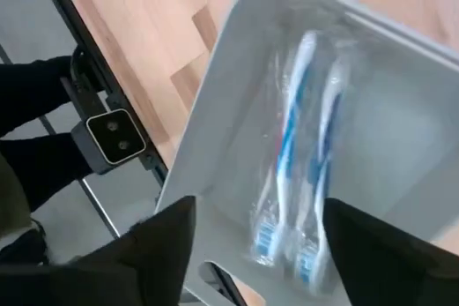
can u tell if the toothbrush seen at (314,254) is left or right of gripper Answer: right
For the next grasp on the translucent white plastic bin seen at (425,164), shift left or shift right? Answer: right
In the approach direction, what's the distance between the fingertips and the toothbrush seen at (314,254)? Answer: 103 millimeters
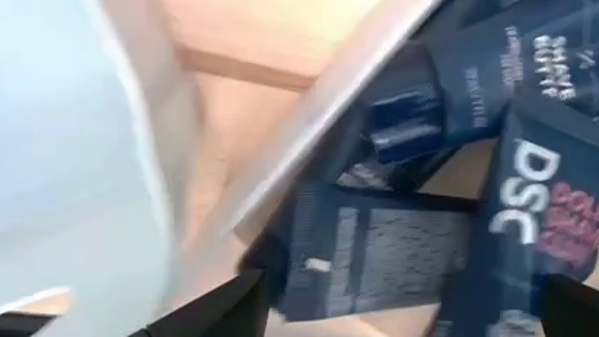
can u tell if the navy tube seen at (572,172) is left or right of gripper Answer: right
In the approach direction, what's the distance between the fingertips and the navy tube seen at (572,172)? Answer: 13 millimeters
